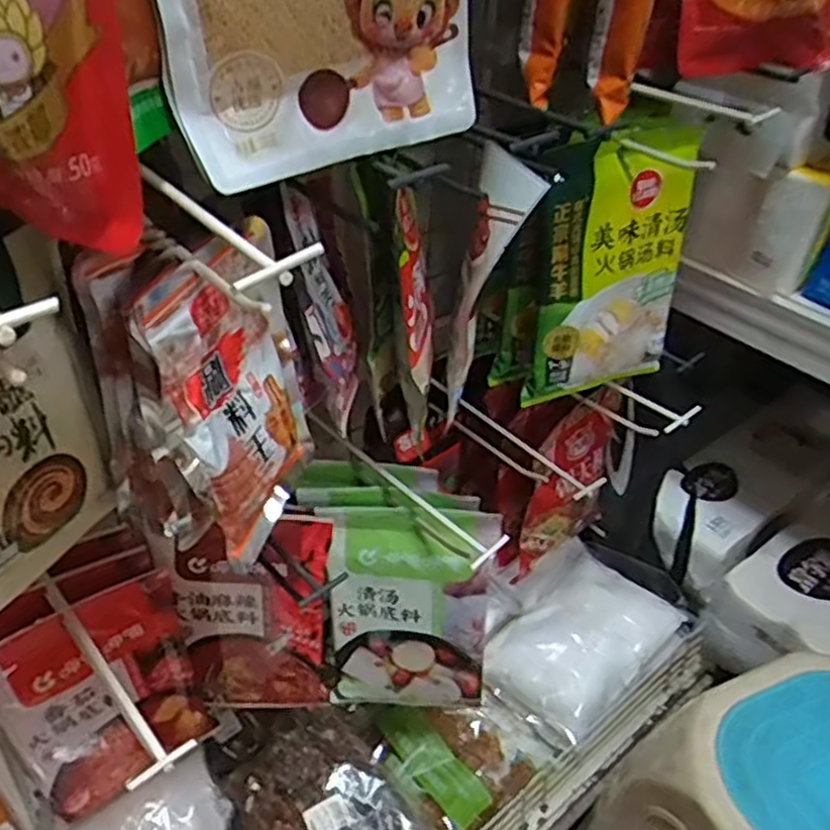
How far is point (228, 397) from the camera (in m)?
0.41
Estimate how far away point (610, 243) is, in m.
0.59
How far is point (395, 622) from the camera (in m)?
0.66
